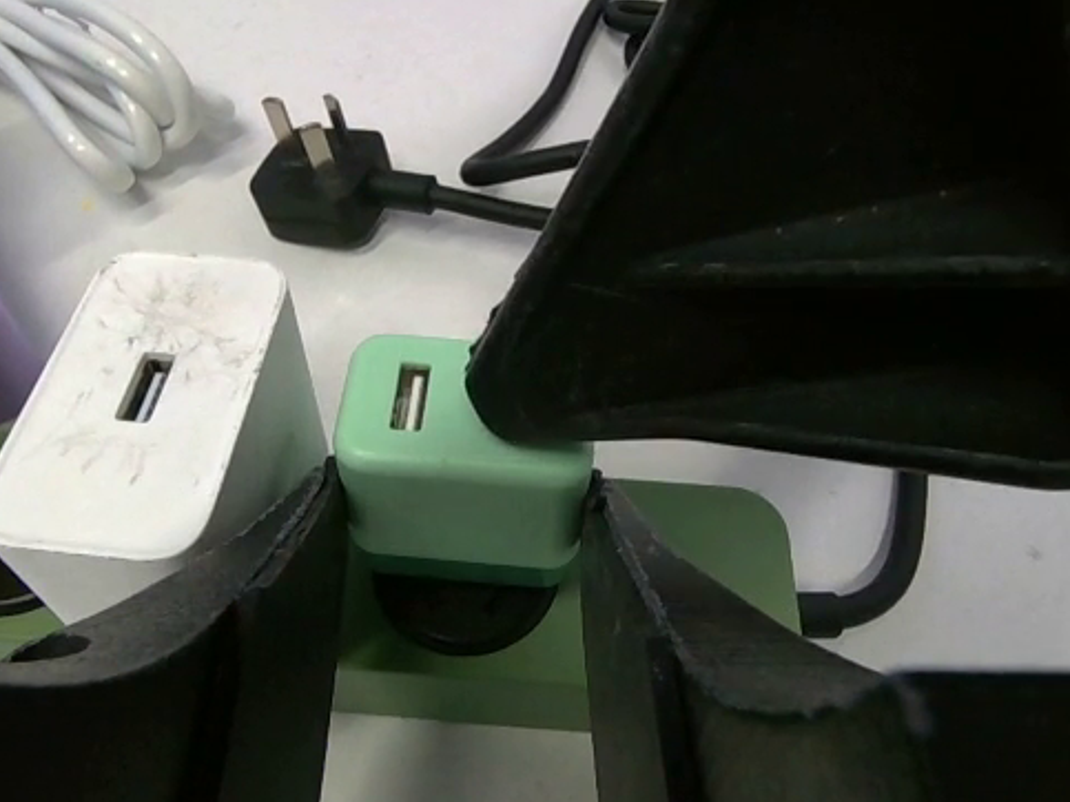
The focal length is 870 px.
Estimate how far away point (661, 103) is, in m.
0.081
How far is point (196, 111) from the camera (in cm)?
25.9
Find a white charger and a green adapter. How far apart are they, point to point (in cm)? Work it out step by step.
White charger: at (169, 419), depth ≈ 12.1 cm
Green adapter: at (450, 499), depth ≈ 13.5 cm
Offset in the image plane ≈ 4.1 cm
Depth offset = 13.5 - 12.1 = 1.4 cm
Total distance = √(offset in the image plane² + depth offset²) = √(4.1² + 1.4²) = 4.3 cm
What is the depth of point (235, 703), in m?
0.084
